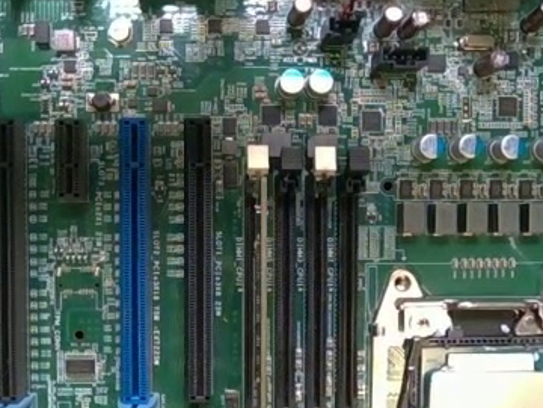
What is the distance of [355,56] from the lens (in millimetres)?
205

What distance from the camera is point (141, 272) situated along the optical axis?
18.8 cm

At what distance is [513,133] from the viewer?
0.687ft

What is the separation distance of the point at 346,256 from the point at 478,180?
52 mm

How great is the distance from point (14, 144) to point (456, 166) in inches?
5.75

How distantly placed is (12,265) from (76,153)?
4.2 centimetres

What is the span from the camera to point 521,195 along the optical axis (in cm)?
20.8

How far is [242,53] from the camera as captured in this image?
20.1cm

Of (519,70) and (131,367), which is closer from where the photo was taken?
(131,367)

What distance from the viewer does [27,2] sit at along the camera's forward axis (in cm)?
19.3

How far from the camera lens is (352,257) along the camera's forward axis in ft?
0.66

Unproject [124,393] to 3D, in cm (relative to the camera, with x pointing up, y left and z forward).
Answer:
(-6.0, 4.7, 18.3)

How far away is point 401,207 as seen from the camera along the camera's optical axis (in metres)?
0.20

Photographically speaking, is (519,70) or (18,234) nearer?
(18,234)

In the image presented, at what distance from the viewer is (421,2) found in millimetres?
208

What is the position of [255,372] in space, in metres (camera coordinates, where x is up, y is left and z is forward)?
(-0.056, 0.005, 0.195)

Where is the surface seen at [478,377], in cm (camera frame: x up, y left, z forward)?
(-5.7, -6.8, 19.7)

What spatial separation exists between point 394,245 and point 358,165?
0.04 meters

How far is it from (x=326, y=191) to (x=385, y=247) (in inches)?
1.11

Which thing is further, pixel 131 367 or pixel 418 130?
pixel 418 130

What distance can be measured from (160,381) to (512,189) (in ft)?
0.44
